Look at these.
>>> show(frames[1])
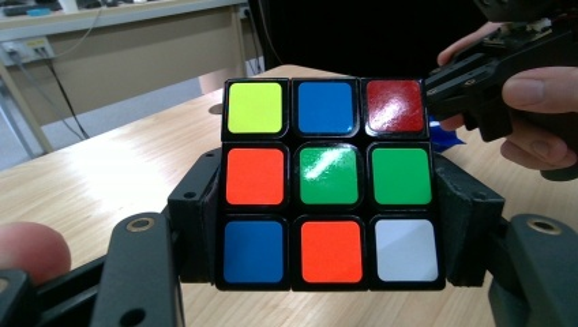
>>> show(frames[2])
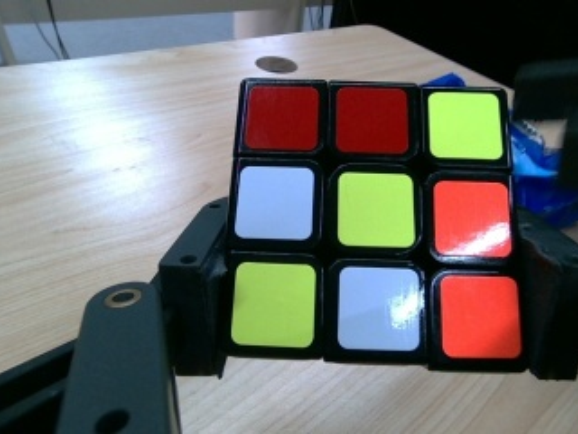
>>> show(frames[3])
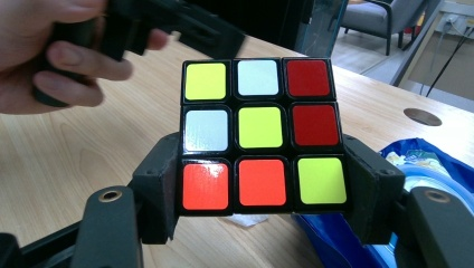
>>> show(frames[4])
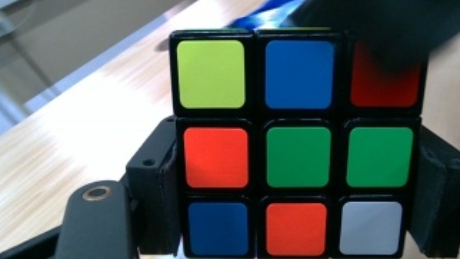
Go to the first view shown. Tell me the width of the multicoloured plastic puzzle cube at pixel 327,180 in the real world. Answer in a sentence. The real-world width of the multicoloured plastic puzzle cube at pixel 327,180 is close to 2.4 inches.
